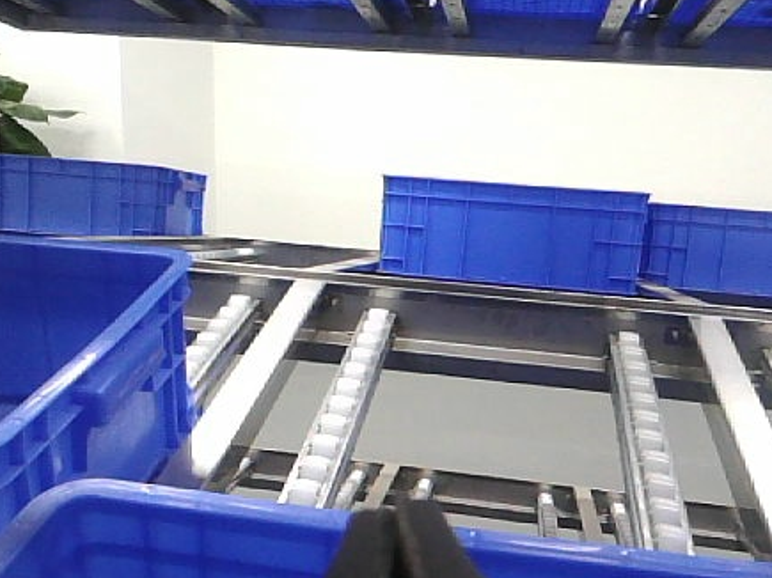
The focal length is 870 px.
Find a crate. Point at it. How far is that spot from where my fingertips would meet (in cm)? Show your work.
Where the fingertips would meet: at (402, 572), depth ≈ 11.7 cm
Crate: at (565, 238), depth ≈ 142.5 cm
Ahead = object depth − fingertip depth = 142.5 − 11.7 = 130.8 cm
Right of the fingertips ≈ 29.9 cm
Down from the fingertips ≈ -18.5 cm
Distance = √(ahead² + right² + down²) = √(130.8² + 29.9² + (-18.5)²) = 135.4 cm
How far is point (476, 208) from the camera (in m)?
1.435
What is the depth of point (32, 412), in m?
0.506
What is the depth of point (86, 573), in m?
0.447
